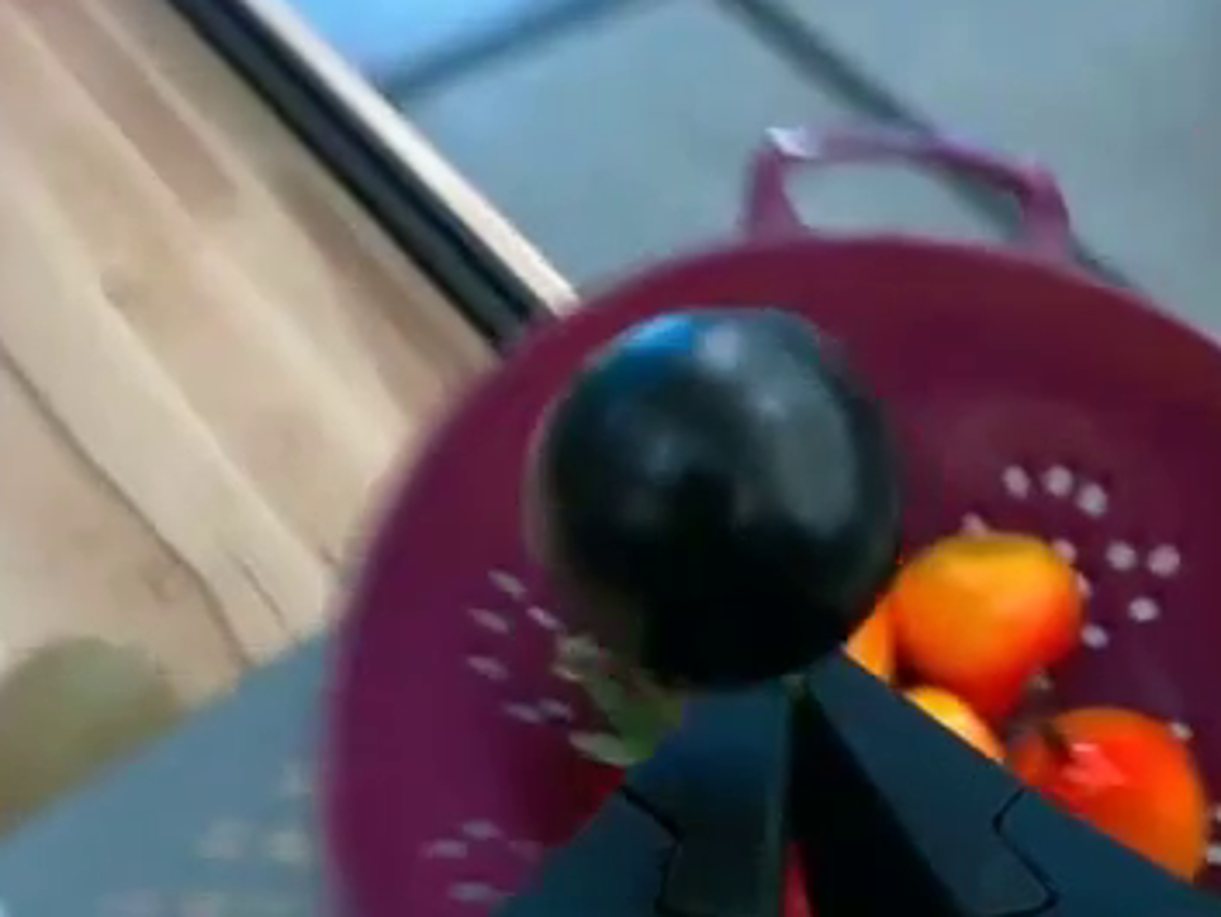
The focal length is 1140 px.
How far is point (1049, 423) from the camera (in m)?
0.19
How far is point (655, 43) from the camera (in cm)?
181.3
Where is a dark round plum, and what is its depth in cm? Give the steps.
Position in the image: (714, 482)
Edge pixels: (712, 313), (712, 683)
Size in the image = 683 - 313 = 370 px
Actual size ≈ 2.5 cm
Distance = focal length × actual size / size in the image = 1140 × 2.5 / 370 = 7.7 cm
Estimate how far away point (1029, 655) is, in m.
0.18
